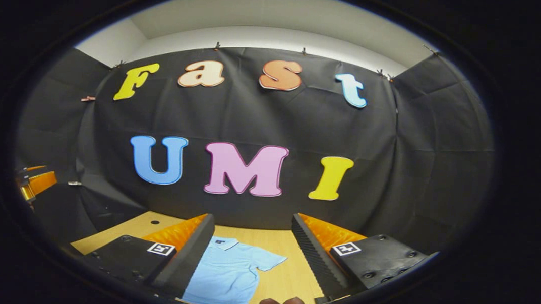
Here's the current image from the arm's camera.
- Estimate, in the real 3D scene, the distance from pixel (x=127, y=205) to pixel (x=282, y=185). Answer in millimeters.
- 964 mm
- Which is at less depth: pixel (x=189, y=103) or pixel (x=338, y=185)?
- pixel (x=189, y=103)
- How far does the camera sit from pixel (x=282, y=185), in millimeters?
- 800 mm
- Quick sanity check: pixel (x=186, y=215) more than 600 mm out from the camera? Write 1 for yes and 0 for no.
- 1
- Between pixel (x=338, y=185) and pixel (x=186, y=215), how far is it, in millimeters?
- 870 mm
